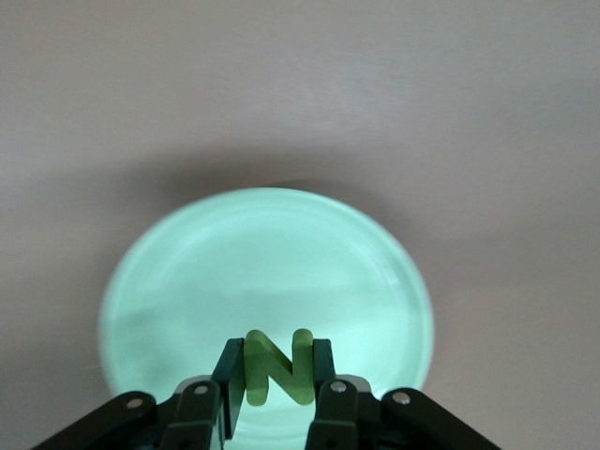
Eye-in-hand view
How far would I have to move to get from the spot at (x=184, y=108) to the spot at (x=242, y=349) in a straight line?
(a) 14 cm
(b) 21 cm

(a)

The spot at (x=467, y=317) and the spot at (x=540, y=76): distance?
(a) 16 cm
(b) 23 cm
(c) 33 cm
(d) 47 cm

(a)

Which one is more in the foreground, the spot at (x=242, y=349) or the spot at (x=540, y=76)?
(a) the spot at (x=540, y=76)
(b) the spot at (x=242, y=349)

(b)

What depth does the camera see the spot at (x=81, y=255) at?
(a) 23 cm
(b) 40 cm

(a)

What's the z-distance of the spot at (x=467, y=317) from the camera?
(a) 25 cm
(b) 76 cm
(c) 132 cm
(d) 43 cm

(a)

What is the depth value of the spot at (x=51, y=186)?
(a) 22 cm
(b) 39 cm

(a)

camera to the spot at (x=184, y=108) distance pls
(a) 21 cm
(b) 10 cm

(a)

